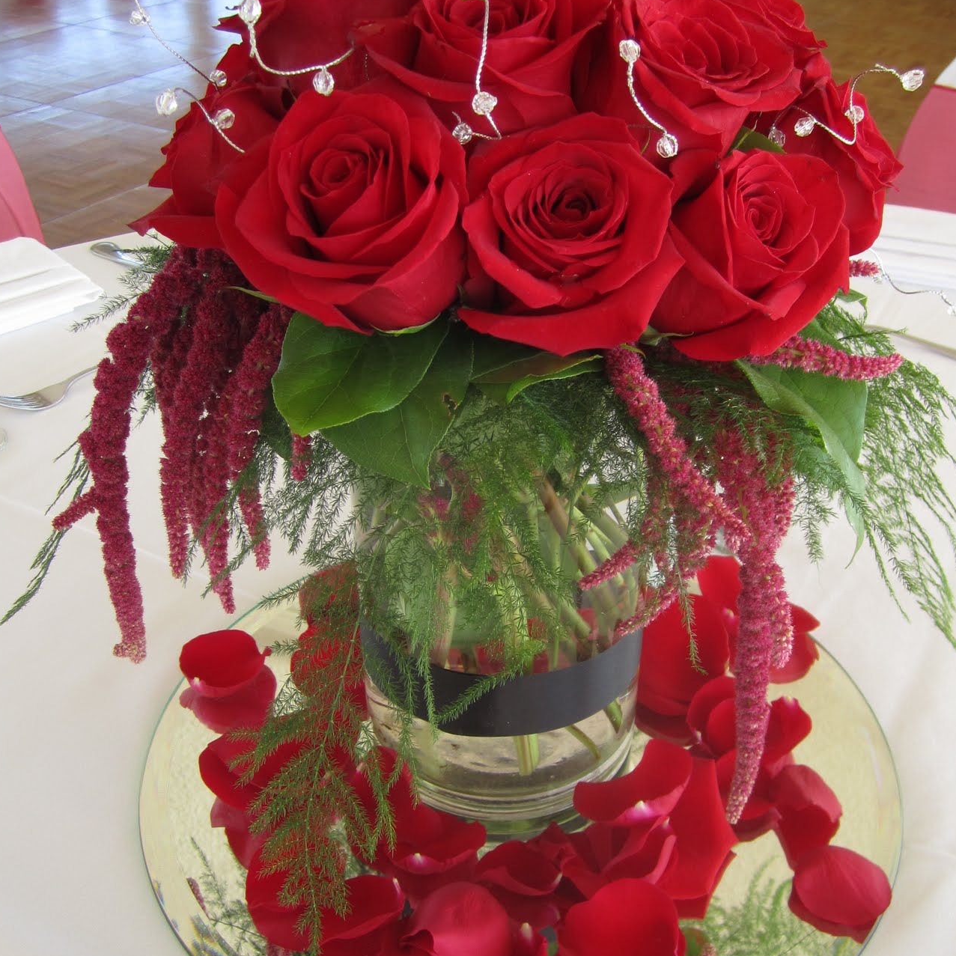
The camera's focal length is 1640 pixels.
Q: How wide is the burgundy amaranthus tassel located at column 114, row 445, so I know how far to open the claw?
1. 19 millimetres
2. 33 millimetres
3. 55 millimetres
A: 1
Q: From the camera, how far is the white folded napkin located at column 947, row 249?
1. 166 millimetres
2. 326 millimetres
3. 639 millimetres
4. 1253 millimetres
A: 4
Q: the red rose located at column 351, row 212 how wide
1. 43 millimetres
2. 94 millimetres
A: 2
